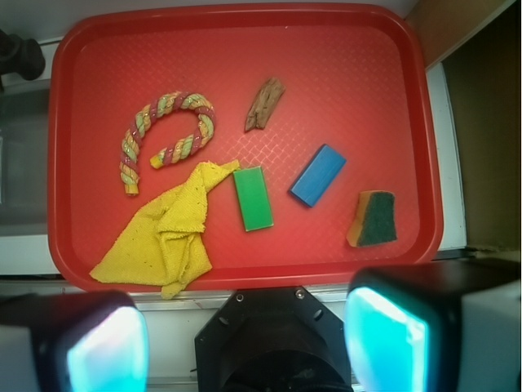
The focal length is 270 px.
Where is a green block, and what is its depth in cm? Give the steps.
Pixel: (254, 198)
Endpoints: (247, 169), (260, 228)
Apparent size = sqrt((260 - 247)^2 + (228 - 169)^2) = 60 px
Real size: about 6.0 cm
Distance = focal length * real size / apparent size = 270 * 6.0 / 60 = 27.0 cm
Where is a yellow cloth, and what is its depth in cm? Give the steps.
Pixel: (168, 232)
Endpoints: (139, 284), (235, 160)
Apparent size = sqrt((235 - 139)^2 + (284 - 160)^2) = 157 px
Real size: about 15.5 cm
Distance = focal length * real size / apparent size = 270 * 15.5 / 157 = 26.7 cm
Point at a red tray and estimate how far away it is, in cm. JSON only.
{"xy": [367, 33], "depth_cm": 29.2}
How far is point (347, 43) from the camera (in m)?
0.291
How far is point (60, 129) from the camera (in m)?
0.271
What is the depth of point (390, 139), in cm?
28.4
